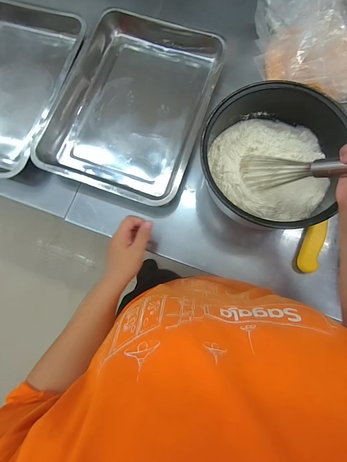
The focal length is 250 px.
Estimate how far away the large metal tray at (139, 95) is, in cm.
50.6
